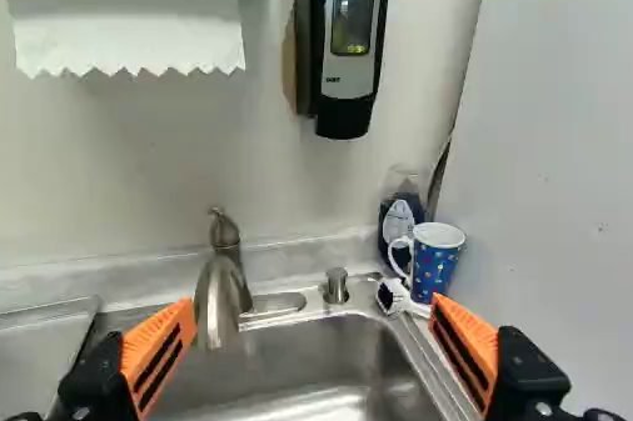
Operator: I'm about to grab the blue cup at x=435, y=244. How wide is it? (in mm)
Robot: ~138 millimetres
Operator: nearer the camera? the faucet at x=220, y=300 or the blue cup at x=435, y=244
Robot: the faucet
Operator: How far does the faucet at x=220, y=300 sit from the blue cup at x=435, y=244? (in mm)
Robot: ~368 millimetres
